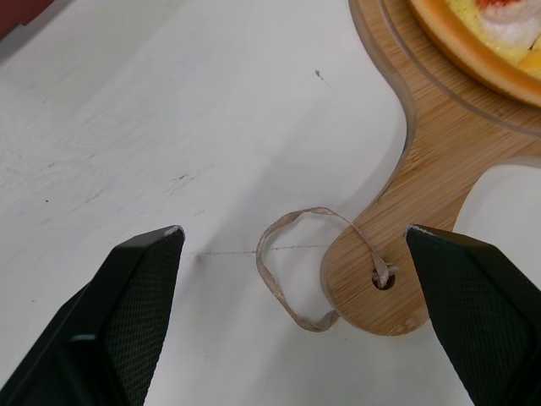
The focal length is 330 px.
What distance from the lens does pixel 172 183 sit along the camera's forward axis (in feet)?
0.455

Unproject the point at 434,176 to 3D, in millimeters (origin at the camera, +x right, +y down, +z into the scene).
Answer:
(68, -11, 136)

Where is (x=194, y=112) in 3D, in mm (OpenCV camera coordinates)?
(-34, -41, 147)

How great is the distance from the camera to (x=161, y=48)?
0.155 metres

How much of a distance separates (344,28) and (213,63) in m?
0.068

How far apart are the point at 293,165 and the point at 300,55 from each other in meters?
0.056

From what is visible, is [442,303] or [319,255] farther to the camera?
[319,255]

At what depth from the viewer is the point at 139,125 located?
0.475 ft

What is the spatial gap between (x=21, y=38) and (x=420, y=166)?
188 mm

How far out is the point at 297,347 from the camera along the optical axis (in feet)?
0.412

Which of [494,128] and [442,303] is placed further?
[494,128]

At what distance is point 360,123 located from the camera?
15.0cm

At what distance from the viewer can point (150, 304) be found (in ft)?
0.247

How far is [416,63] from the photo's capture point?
5.83 inches

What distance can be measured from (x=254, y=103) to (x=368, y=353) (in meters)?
0.115

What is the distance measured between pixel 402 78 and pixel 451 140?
1.39 inches

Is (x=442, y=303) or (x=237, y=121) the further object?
(x=237, y=121)

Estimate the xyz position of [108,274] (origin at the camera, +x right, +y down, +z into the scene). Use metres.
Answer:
(-0.033, 0.014, 0.067)

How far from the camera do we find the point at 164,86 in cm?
15.0

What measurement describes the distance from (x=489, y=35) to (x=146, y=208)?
160 mm

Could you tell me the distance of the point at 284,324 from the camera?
0.418ft
